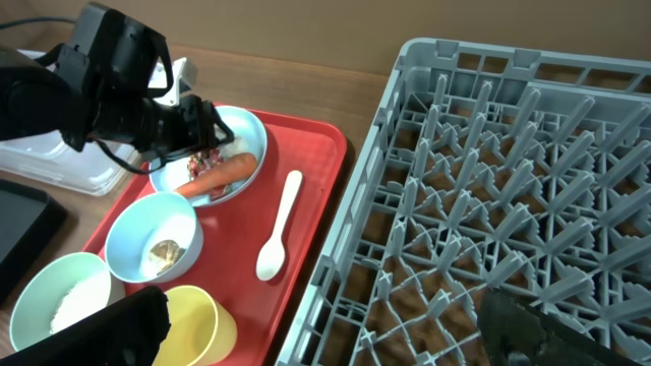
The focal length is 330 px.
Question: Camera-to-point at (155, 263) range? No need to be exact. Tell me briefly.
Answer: It's about 16 in away.

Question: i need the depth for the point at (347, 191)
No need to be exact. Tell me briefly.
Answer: Looks like 13 in.

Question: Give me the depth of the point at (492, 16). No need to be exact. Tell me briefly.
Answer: Close to 16 in.

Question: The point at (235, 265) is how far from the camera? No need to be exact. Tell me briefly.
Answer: 16 in from the camera.

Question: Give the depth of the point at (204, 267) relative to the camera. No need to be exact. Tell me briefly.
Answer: It's about 16 in away.

